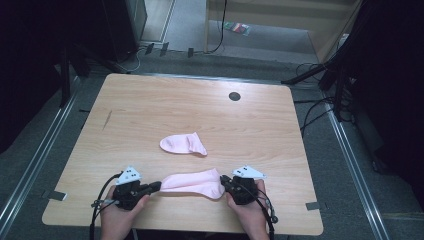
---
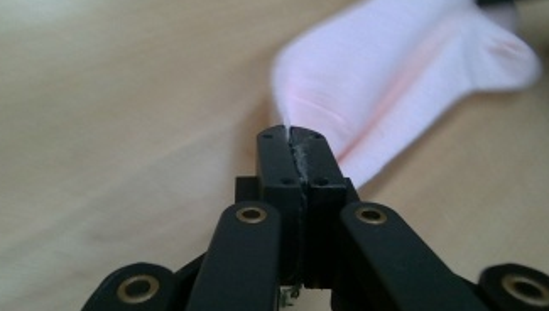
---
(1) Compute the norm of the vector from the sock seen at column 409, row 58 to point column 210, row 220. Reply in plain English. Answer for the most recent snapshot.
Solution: I get 0.129m.
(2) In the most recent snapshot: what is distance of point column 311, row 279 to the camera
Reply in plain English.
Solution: Somewhere near 0.081m.
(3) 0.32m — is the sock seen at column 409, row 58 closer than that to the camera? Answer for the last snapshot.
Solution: Yes
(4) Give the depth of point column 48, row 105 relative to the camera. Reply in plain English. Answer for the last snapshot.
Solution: Looks like 0.114m.
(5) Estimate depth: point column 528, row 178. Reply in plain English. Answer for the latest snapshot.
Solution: The depth is 0.181m.
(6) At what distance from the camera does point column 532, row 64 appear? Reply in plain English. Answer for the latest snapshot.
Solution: 0.218m from the camera.
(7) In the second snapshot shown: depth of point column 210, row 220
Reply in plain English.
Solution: Looks like 0.116m.
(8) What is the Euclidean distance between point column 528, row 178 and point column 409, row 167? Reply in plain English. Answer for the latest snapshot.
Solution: The distance is about 0.068m.
